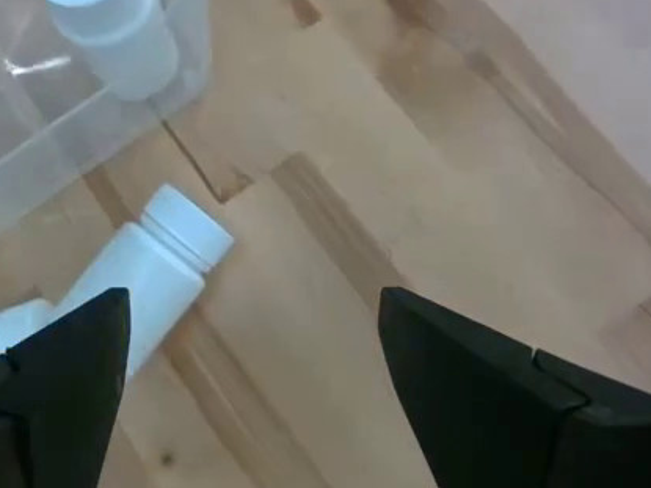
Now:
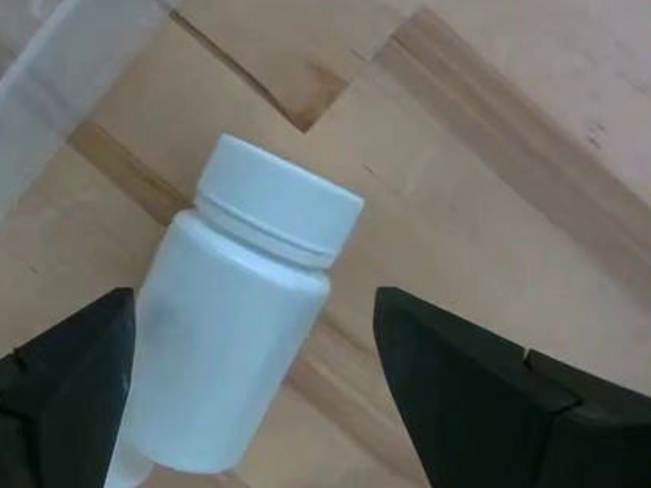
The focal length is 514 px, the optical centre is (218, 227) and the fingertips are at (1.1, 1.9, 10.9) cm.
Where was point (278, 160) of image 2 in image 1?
[191, 203]
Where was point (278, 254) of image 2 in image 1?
[176, 250]
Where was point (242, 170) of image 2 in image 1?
[170, 203]
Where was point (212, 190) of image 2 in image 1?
[151, 211]
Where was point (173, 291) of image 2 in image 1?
[111, 262]
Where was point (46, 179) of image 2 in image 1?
[62, 196]
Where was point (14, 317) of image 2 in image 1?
[15, 275]
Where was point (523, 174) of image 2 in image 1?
[344, 259]
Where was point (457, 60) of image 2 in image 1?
[316, 184]
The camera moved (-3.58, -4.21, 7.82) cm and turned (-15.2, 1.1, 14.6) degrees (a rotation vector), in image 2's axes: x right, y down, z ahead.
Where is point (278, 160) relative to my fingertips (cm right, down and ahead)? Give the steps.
Same point in image 1: (191, 203)
Lens distortion: small
Corrected for the turn = (191, 203) rotated by (15.2, -1.1, -14.6) degrees = (156, 72)
Disparity in x = 156 - 278 = -122 px
Pixels from centre = 156 - 218 = -62 px
Depth = (focal length * move right - pixels from centre * move ahead) / disparity = (514 * (-3.58) - (-62) * 7.82) / (-122) = (-1840.12 - (-484.84)) / (-122) = -1355.28 / (-122) = 11.1 cm
Right of the camera = (x - centre x) * depth / focal length = (278 - 218) * 11.1 / 514 = 1.3 cm
Down from the camera = (y - centre y) * depth / focal length = (160 - 227) * 11.1 / 514 = -1.4 cm
Offset = (right, down, depth) - fingertips = (1.3, -1.4, 11.1) - (1.1, 1.9, 10.9) = (0.2, -3.3, 0.2) cm
Between the fingers? no
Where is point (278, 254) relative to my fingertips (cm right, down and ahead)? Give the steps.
Same point in image 1: (176, 250)
Lens distortion: small
Corrected for the turn = (176, 250) rotated by (15.2, -1.1, -14.6) degrees = (155, 125)
Disparity in y = 125 - 254 = -129 px
Pixels from centre = 125 - 227 = -102 px
Depth = (focal length * move down - pixels from centre * move ahead) / disparity = (514 * (-4.21) - (-102) * 7.82) / (-129) = (-2163.94 - (-797.64)) / (-129) = -1366.3 / (-129) = 10.6 cm
Right of the camera = (x - centre x) * depth / focal length = (278 - 218) * 10.6 / 514 = 1.2 cm
Down from the camera = (y - centre y) * depth / focal length = (254 - 227) * 10.6 / 514 = 0.6 cm
Offset = (right, down, depth) - fingertips = (1.2, 0.6, 10.6) - (1.1, 1.9, 10.9) = (0.1, -1.3, -0.3) cm
Between the fingers? maybe
